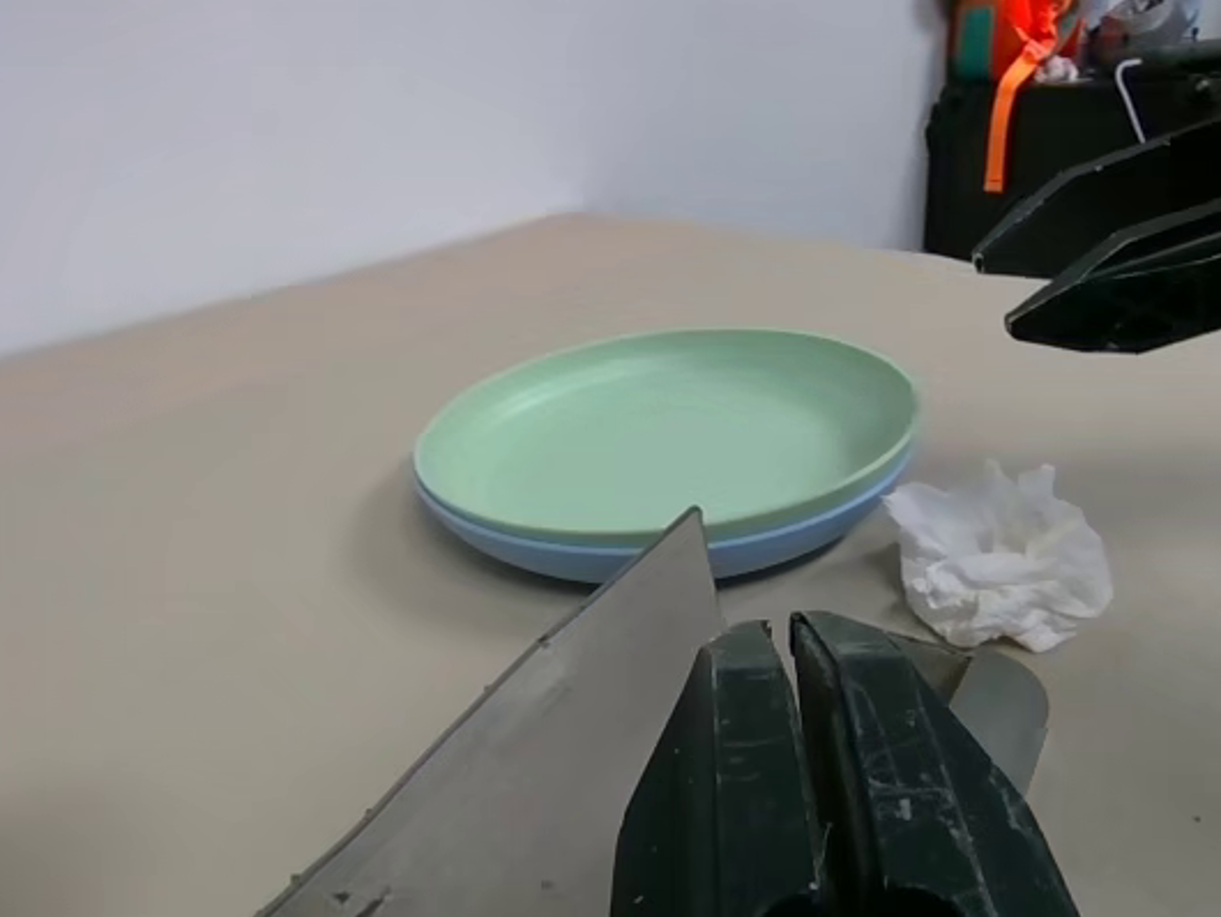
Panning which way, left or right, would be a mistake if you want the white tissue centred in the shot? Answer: Left.
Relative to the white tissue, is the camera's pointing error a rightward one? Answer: No.
